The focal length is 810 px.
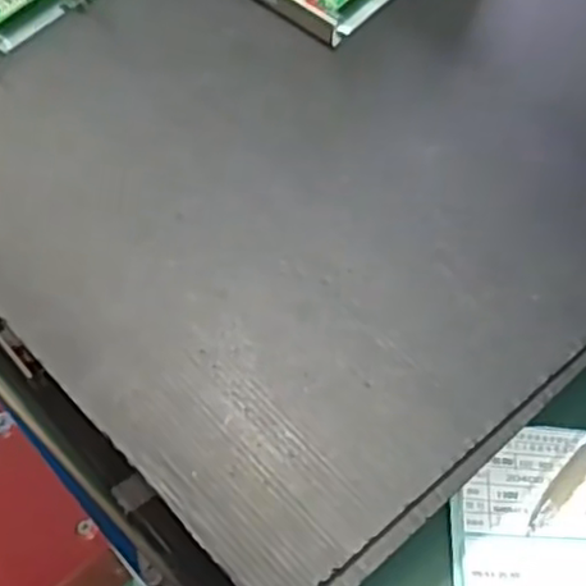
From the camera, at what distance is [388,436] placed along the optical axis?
361 millimetres

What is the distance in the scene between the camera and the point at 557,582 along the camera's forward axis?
1.264 feet

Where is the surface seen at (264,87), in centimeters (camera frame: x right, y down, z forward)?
(-1.6, -11.2, 47.2)

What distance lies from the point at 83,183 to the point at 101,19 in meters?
0.121

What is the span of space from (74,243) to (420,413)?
0.192 meters

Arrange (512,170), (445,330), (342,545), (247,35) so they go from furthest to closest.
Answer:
(247,35), (512,170), (445,330), (342,545)

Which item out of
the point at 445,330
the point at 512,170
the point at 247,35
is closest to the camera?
the point at 445,330

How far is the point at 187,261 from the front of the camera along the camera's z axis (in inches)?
16.20

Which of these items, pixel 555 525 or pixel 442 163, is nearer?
pixel 555 525

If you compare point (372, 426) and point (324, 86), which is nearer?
point (372, 426)

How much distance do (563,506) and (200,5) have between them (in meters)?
0.353

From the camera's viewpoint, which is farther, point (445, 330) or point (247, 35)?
point (247, 35)

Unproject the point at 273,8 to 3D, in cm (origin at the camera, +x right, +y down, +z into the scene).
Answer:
(-1.2, -16.2, 49.9)

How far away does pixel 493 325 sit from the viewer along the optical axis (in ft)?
1.297

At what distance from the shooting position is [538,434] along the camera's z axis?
0.437 m

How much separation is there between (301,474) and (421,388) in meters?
0.070

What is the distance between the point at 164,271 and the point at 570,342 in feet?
0.654

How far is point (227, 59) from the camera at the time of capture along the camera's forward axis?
484mm

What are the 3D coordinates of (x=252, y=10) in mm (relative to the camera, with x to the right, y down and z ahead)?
(-24, -162, 505)

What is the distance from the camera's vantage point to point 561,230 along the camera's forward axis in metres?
0.426

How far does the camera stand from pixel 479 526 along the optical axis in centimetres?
40.4

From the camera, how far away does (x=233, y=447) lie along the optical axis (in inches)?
14.08
